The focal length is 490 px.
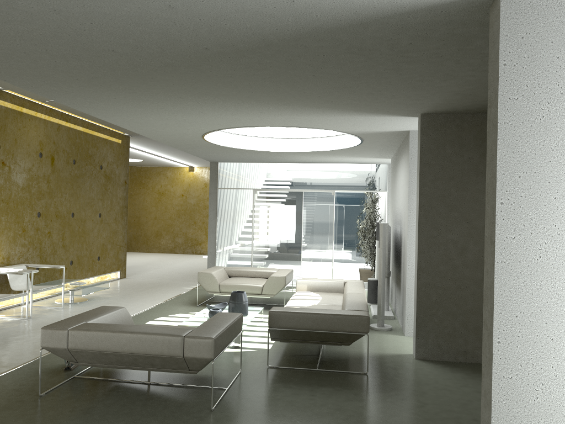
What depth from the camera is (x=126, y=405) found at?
12.8ft

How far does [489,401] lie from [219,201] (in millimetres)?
8812

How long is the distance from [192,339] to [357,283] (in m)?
3.71

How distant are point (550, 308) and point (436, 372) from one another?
8.99 ft

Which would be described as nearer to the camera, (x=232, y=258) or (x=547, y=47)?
(x=547, y=47)

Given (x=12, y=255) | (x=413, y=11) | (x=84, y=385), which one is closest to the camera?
(x=413, y=11)

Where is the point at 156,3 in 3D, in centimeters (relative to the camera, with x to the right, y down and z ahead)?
(-70, -116, 273)

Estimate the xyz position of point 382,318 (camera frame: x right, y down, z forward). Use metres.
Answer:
(1.39, 1.48, 6.78)

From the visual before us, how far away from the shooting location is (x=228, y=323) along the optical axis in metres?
4.31

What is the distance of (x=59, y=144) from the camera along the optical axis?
343 inches

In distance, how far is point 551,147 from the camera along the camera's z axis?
7.99ft

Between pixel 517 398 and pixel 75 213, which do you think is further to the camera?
pixel 75 213

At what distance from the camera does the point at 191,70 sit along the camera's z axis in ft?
13.1

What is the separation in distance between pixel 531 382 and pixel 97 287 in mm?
7337

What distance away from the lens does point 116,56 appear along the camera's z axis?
12.1 feet

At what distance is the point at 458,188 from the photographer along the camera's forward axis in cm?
533

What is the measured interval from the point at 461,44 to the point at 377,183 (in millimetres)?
7211

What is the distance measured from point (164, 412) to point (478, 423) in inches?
94.5

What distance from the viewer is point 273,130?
326 inches

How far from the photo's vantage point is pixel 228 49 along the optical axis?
136 inches

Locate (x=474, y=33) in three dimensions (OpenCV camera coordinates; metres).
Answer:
(1.20, -1.11, 3.04)

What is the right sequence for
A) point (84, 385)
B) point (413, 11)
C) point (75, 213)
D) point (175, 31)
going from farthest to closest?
point (75, 213) → point (84, 385) → point (175, 31) → point (413, 11)

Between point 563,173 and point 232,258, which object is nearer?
point 563,173
